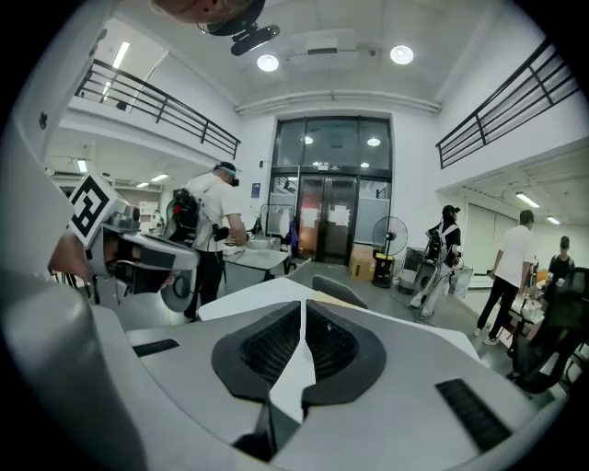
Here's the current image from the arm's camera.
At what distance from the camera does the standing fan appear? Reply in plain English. In this image, the depth of the standing fan is roughly 8.2 feet.
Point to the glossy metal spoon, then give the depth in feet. This photo doesn't show any glossy metal spoon.
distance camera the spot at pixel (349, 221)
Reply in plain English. The depth at the spot at pixel (349, 221) is 11.6 feet.
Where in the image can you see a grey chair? (330, 288)
